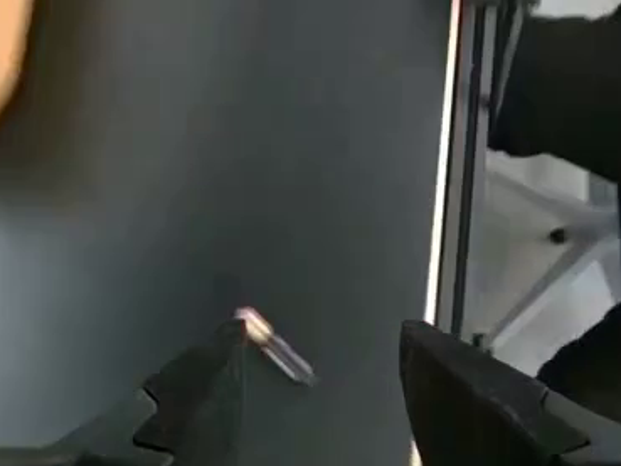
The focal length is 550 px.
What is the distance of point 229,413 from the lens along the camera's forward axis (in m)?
0.09

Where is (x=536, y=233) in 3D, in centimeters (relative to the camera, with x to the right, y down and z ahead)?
(42.5, 0.1, 106.3)

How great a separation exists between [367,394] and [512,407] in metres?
0.22

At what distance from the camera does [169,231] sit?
0.25m

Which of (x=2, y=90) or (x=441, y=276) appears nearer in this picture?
(x=2, y=90)

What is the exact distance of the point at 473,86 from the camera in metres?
0.32

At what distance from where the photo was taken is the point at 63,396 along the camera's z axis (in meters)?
0.22

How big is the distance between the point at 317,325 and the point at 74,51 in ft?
0.57

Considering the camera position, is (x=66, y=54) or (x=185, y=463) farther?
(x=66, y=54)

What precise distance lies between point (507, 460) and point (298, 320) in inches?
8.13

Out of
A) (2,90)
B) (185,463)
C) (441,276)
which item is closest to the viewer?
(185,463)

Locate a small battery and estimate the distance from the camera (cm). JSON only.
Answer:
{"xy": [275, 344], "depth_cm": 26.2}

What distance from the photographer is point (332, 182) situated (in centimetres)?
28.8

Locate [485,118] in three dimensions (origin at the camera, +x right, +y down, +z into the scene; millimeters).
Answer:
(97, -63, 313)

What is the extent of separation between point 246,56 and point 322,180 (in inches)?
2.94

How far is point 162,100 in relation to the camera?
26.0 cm

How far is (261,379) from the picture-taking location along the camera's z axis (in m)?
0.26

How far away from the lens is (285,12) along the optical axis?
0.29 metres
